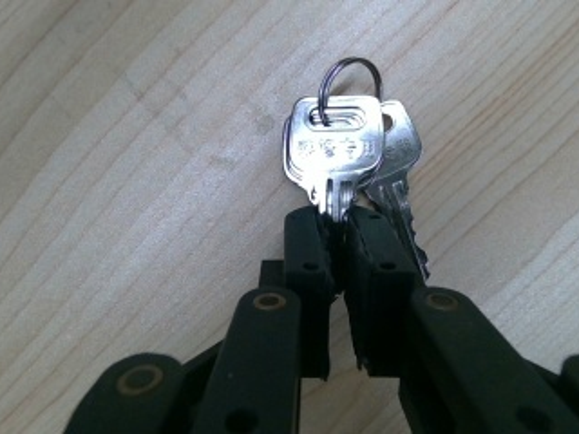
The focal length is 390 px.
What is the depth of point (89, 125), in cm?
11.0
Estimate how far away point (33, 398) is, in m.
0.116
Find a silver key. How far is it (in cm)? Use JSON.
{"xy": [332, 152], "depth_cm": 8.8}
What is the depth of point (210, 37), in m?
0.108
